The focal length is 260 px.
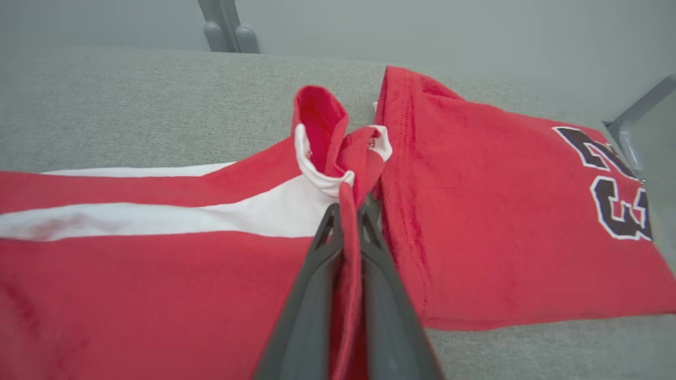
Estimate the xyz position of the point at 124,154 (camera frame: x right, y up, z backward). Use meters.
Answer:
(-0.163, 0.027, -0.195)

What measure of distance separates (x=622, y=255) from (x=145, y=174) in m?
0.318

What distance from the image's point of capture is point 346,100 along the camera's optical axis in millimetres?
237

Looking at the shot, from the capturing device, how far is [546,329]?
0.152 meters

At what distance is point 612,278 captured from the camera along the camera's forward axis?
5.96 inches

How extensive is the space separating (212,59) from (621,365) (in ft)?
1.358

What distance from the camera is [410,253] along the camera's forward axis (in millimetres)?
135

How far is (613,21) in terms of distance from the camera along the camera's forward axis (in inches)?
17.62

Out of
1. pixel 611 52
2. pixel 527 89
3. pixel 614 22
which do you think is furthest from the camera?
pixel 611 52

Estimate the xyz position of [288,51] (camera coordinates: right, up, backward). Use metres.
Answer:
(-0.107, 0.299, -0.560)

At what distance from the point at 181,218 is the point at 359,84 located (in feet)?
0.635

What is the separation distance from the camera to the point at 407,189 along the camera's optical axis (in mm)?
162

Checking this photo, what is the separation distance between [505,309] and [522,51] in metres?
0.593

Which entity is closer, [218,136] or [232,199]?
[232,199]

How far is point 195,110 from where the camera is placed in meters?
0.224

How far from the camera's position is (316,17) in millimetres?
498

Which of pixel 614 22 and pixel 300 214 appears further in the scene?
pixel 614 22

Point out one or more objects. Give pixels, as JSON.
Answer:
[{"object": "garment", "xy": [158, 274]}]
